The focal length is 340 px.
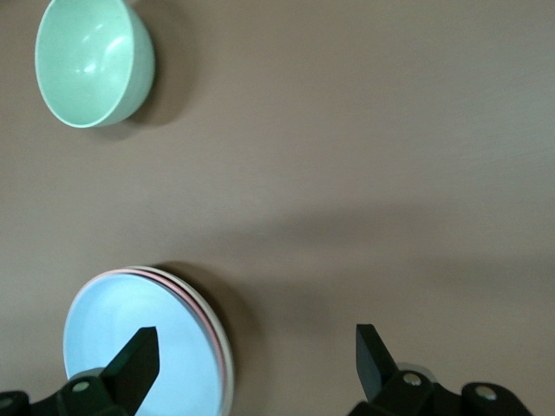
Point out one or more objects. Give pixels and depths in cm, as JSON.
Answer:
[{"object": "blue plate", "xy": [158, 314], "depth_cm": 33.8}]

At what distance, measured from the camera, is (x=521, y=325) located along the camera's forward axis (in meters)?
0.235

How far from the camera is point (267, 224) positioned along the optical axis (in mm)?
310

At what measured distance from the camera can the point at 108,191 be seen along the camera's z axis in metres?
0.380

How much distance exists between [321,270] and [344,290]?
0.026m

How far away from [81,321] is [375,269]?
1.012ft

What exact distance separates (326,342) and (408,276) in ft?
0.311

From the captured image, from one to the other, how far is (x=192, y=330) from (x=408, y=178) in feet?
0.788

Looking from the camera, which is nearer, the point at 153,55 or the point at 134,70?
the point at 134,70

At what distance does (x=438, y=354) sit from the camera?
261mm

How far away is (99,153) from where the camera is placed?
38.2 cm

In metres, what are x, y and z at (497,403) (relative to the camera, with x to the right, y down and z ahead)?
(0.059, 0.053, 0.090)

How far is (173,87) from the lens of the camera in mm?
336

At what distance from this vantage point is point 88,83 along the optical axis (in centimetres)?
34.8

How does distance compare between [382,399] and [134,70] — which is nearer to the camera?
[382,399]

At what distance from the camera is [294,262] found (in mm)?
303

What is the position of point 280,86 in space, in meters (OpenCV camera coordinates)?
(0.001, -0.108, 0.293)

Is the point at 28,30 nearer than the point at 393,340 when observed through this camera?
No
